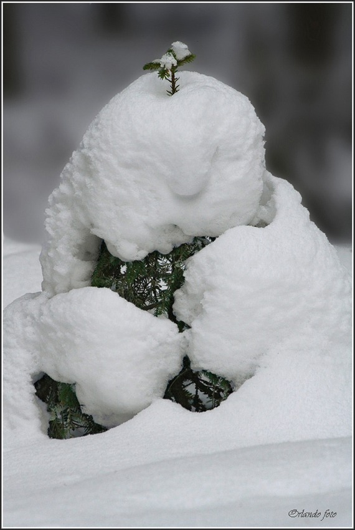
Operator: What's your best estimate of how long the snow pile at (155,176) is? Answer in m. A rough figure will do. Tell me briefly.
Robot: A ruler laid along the snow pile at (155,176) would read about 0.4m.
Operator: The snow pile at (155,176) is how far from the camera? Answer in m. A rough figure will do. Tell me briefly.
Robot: Relative to the camera, the snow pile at (155,176) sits at a depth of 1.5m.
